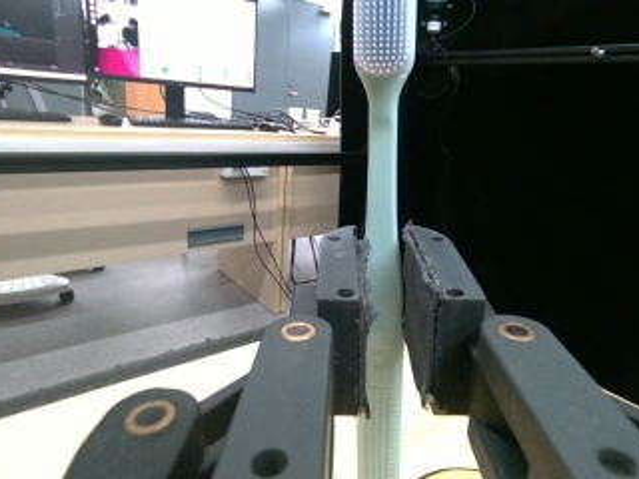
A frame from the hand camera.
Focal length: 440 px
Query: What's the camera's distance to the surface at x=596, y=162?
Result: The surface at x=596, y=162 sits about 101.8 cm away.
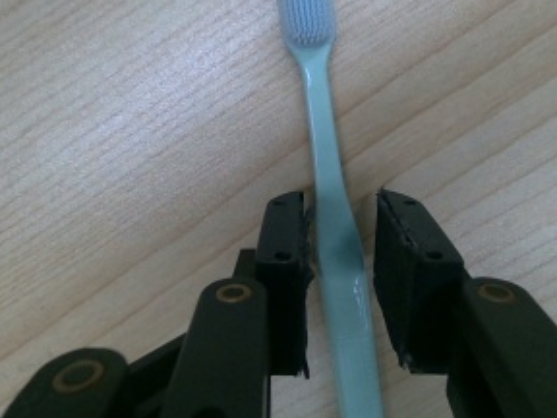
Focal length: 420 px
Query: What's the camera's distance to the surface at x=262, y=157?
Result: The surface at x=262, y=157 sits about 11.0 cm away.
